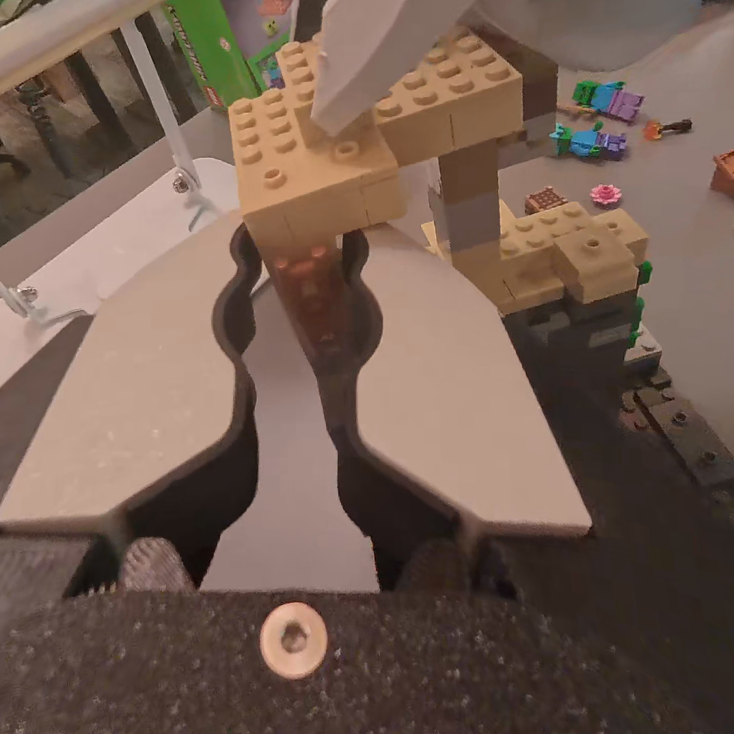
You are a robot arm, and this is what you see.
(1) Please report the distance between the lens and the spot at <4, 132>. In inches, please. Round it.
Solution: 83 inches
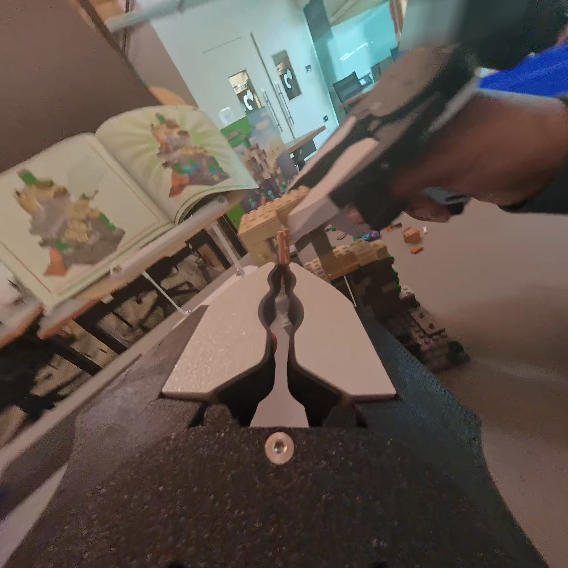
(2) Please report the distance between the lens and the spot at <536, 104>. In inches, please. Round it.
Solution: 5 inches
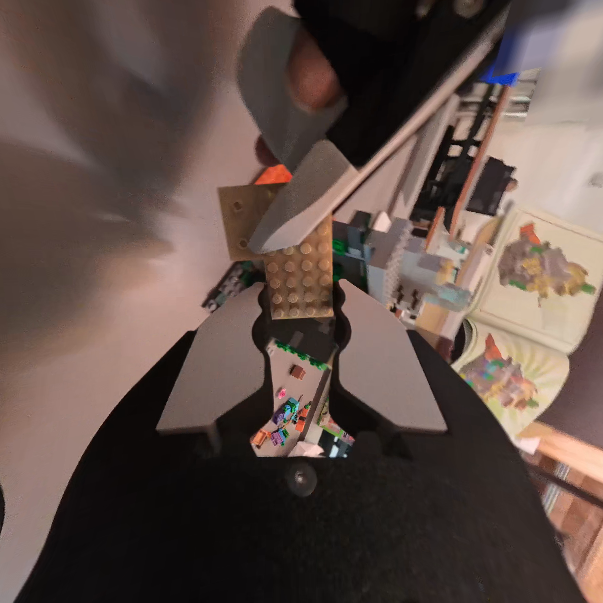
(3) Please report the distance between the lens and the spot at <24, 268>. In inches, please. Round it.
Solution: 4 inches
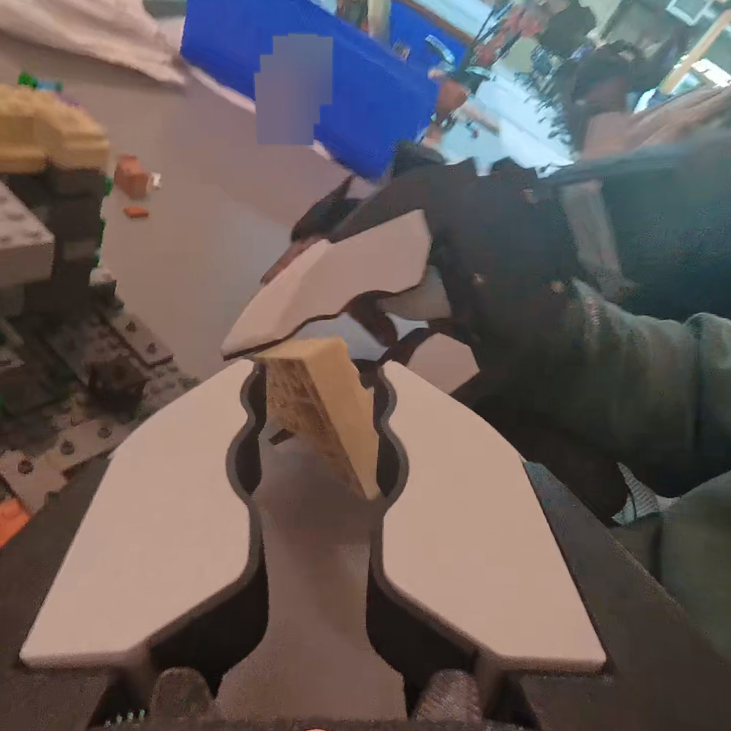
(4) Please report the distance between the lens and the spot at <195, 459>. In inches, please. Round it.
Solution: 3 inches
